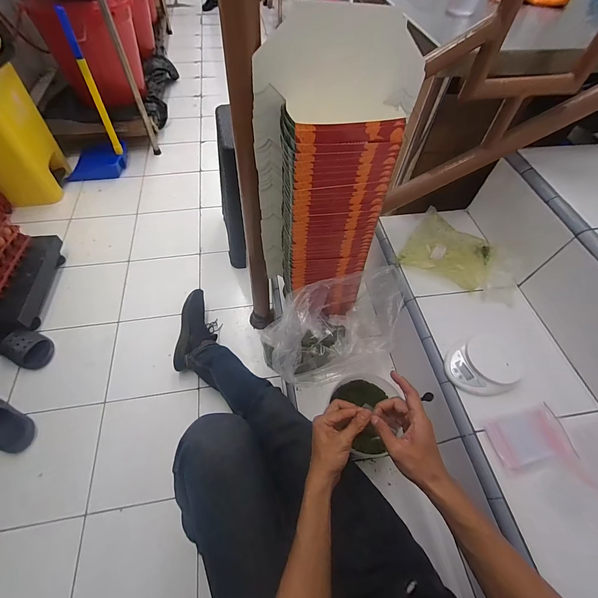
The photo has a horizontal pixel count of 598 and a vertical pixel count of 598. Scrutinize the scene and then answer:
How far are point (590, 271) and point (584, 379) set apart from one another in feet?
0.702

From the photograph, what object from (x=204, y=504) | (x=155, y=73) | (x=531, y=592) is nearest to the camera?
(x=531, y=592)

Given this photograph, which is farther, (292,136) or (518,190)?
(518,190)

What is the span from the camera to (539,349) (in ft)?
2.109

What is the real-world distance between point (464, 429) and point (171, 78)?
2.773 meters

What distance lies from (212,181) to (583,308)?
156.4cm

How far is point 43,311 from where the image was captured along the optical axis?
43.54 inches

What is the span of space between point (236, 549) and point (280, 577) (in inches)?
2.71

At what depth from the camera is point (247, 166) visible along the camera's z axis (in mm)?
594

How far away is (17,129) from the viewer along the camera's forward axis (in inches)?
47.03

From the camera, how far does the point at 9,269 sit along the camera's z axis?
1.040 m

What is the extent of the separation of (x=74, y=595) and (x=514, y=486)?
1024mm

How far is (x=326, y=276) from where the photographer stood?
2.577 feet

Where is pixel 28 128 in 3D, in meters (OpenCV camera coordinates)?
(-1.165, -0.734, 1.262)

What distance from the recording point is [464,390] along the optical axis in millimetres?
580

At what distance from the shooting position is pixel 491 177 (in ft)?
2.575

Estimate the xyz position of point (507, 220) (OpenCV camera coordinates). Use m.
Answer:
(0.518, -0.196, 0.757)

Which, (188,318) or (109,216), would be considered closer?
(188,318)

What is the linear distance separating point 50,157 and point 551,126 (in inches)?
75.28

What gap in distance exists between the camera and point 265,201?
66.2cm

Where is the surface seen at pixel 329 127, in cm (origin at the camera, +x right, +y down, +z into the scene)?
(4.4, -25.0, 43.8)

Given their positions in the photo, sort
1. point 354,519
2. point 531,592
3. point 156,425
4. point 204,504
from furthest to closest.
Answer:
1. point 156,425
2. point 354,519
3. point 204,504
4. point 531,592

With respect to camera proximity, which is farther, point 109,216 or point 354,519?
point 109,216
